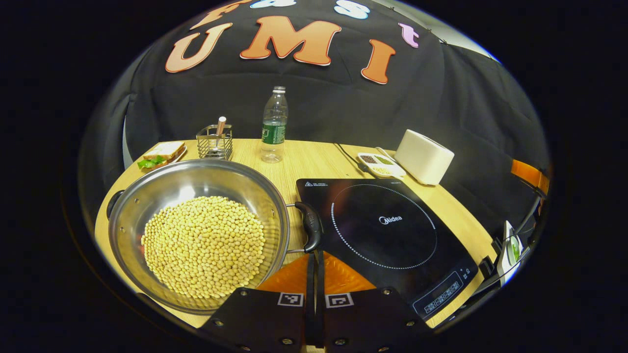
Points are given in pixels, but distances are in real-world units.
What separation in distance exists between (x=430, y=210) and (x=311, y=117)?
0.60 meters

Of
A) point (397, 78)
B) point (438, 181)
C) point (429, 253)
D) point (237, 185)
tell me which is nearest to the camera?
point (429, 253)

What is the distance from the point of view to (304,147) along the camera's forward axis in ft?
1.90

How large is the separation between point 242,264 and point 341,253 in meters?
0.13

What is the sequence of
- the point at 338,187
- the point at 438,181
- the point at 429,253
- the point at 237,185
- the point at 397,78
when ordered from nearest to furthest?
the point at 429,253 < the point at 237,185 < the point at 338,187 < the point at 438,181 < the point at 397,78

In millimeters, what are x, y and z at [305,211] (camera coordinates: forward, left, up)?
(197, 10, -47)

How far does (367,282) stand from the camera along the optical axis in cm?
8.0

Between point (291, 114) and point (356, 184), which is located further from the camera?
point (291, 114)

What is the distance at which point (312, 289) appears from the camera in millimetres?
76

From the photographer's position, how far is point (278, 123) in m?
0.38

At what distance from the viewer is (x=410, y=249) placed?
176mm

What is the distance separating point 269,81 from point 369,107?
473 millimetres

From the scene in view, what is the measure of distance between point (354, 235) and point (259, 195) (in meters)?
0.16

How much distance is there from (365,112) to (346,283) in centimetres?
76.1

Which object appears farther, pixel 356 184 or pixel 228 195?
pixel 356 184

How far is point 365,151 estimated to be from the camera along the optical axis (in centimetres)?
64.3

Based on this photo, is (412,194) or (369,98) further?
(369,98)

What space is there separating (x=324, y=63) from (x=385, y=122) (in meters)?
0.45

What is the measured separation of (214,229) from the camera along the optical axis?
7.35 inches

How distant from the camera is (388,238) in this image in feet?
0.64

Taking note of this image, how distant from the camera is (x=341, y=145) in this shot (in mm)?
662

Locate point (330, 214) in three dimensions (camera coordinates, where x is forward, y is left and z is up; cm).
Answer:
(22.3, -2.4, -6.0)

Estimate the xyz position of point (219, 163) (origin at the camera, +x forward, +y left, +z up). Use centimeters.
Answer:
(24.6, 17.0, 3.0)
